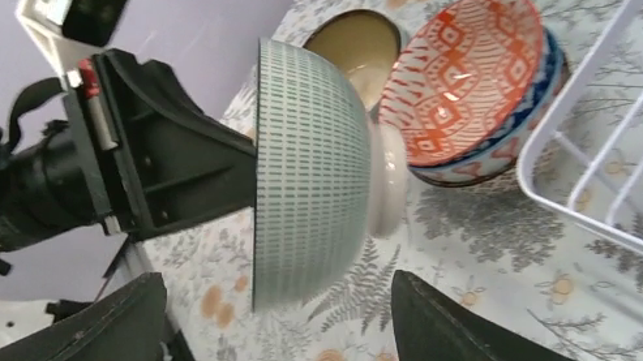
the orange-patterned bowl located at 462,74 L/R	right
the orange-patterned bowl located at 462,74 camera range	0.357 m
